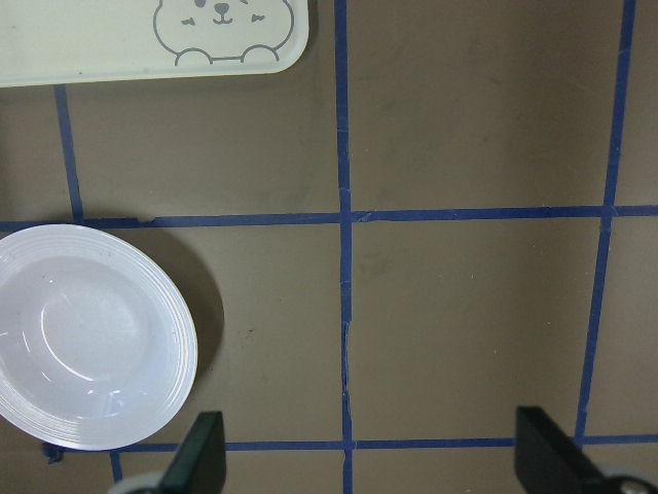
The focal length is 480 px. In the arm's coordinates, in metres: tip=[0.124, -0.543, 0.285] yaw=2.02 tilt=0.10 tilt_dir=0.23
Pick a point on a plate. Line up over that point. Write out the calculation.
Plate: pixel (99, 337)
Where the gripper would land: (351, 252)
Error right in the picture ≈ -0.243 m
Error up in the picture ≈ -0.081 m
Picture right, in the arm's axes = (cos(yaw), sin(yaw)) = (cos(2.02), sin(2.02)) = (-0.434, 0.901)
Picture up, in the arm's axes = (-sin(yaw), cos(yaw)) = (-0.901, -0.434)
Move = error right × picture right + error up × picture up = -0.243 × (-0.434, 0.901) + (-0.081) × (-0.901, -0.434) = (0.178, -0.184) m
Target = tip + move = (0.124, -0.543) + (0.178, -0.184) = (0.302, -0.727) m
Length of the move = √(0.178² + (-0.184)²) = 0.256 m
Already lined up (within 0.02 m)? 0.256 ≥ 0.02, so no
